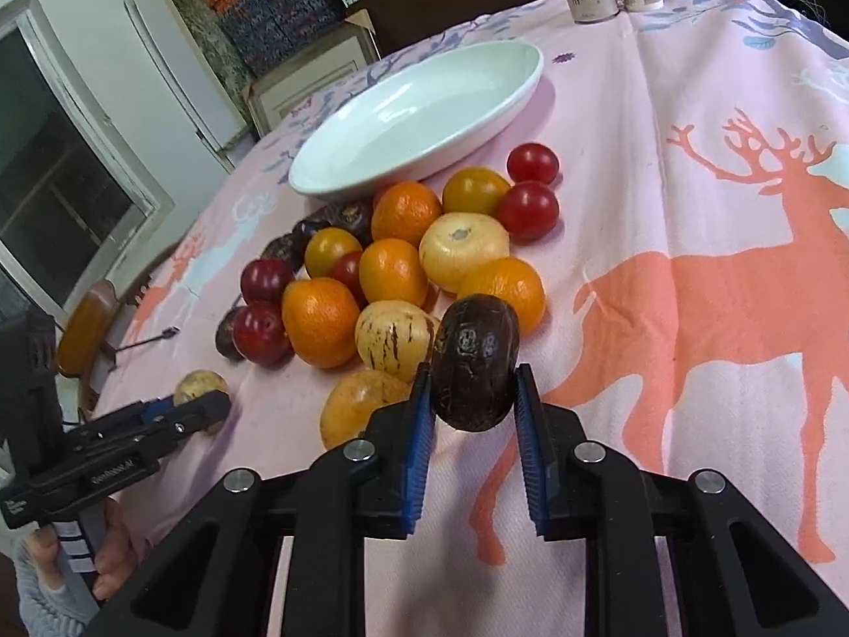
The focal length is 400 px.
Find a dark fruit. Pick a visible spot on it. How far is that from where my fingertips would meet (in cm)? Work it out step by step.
Where the fingertips would meet: at (479, 385), depth ≈ 12.9 cm
Dark fruit: at (478, 337), depth ≈ 10.6 cm
Forward = object depth − fingertip depth = 10.6 − 12.9 = -2.3 cm
Right of the fingertips ≈ 0.0 cm
Down from the fingertips ≈ -2.0 cm
Total distance = √(forward² + right² + down²) = √((-2.3)² + 0.0² + (-2.0)²) = 3.0 cm
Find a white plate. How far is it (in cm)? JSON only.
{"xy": [431, 113], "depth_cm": 37.8}
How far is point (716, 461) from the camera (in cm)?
10.3
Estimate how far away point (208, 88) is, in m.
1.23
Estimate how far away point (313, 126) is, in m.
0.57
